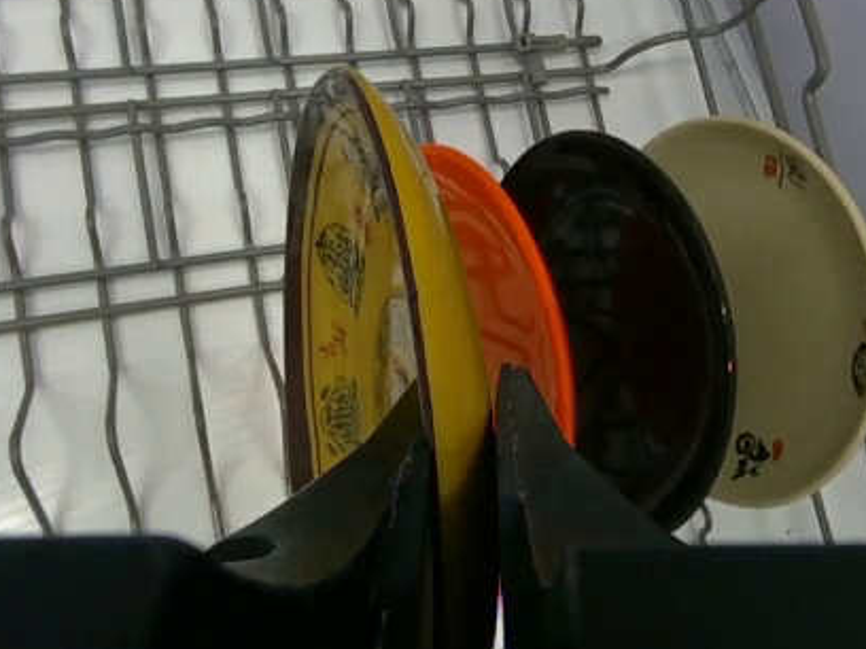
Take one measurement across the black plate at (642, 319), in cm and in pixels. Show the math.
Actual size ≈ 12.8 cm
Edge pixels: (583, 133), (693, 514)
Size in pixels = √((693 − 583)² + (514 − 133)²) = 397 px
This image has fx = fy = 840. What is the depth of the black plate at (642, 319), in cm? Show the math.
Distance = focal length × actual size / size in pixels = 840 × 12.8 / 397 = 27.1 cm
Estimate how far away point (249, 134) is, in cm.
35.7
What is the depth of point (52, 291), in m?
0.318
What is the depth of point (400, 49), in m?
0.383
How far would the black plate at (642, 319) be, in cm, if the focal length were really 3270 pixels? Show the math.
Distance = focal length × actual size / size in pixels = 3270 × 12.8 / 397 = 105.4 cm
